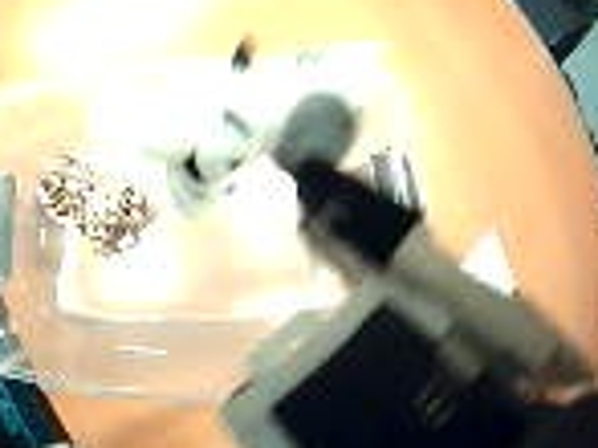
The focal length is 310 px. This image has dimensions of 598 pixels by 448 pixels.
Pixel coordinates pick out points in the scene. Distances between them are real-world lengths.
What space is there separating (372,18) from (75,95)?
57.8cm

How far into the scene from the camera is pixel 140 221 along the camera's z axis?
0.328 m

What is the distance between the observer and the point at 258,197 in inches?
17.65

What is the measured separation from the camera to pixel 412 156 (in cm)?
32.5

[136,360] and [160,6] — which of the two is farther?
[160,6]

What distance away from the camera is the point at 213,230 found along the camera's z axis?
0.426m

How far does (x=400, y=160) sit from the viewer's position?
0.337 meters

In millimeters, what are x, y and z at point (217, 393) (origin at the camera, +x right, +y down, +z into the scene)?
(-55, 141, 238)

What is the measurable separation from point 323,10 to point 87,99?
486 mm

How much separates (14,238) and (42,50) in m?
0.371

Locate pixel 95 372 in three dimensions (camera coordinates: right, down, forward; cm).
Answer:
(-17.1, 15.0, 23.2)

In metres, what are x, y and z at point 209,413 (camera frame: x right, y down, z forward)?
(-0.104, 0.283, 0.413)

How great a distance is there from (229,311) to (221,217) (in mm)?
133

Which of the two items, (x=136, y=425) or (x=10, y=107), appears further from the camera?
(x=136, y=425)

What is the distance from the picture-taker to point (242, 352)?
1.051ft

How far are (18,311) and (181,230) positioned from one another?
24.1 centimetres

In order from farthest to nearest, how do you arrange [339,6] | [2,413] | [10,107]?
[339,6]
[2,413]
[10,107]

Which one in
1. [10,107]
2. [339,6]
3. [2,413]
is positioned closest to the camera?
[10,107]

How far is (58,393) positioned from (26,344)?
175 mm

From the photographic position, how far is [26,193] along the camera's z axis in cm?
26.2

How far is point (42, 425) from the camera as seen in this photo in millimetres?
356

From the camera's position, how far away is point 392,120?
33.6 centimetres

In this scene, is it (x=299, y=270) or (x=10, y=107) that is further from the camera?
(x=299, y=270)
